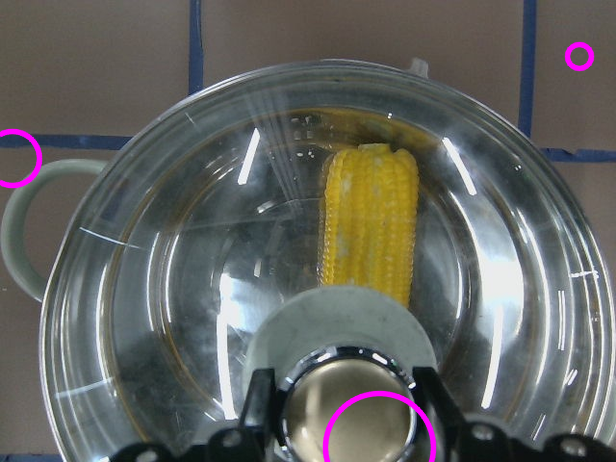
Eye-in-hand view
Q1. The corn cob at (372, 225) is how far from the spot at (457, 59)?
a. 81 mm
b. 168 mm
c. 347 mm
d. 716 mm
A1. b. 168 mm

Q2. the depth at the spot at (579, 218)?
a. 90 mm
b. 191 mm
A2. b. 191 mm

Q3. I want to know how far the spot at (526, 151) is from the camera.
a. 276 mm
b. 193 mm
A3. b. 193 mm

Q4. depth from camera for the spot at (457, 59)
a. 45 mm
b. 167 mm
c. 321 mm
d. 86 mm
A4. c. 321 mm

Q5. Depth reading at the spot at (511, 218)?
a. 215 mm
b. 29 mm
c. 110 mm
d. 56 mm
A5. a. 215 mm

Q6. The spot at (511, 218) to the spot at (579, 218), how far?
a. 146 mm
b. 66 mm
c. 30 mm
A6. c. 30 mm

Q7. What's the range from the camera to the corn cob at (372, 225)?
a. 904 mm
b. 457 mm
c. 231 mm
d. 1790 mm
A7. c. 231 mm

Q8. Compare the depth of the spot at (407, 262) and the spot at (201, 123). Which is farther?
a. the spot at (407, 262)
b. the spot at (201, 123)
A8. a. the spot at (407, 262)

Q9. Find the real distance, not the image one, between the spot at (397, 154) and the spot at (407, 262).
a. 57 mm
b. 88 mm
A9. a. 57 mm

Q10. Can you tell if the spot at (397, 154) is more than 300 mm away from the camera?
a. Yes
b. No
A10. b. No

